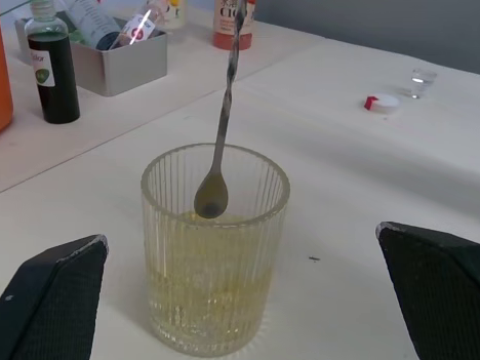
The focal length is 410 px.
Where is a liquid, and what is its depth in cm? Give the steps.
Pixel: (58, 100)
Edges: (47, 33), (62, 122)
Size in pixels = √((62 - 47)² + (122 - 33)²) = 90 px
Actual size ≈ 8.6 cm
Depth = focal length · actual size / size in pixels = 410 · 8.6 / 90 = 39.2 cm
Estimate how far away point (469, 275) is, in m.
0.069
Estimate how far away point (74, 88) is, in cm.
40.8
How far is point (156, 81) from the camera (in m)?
0.520
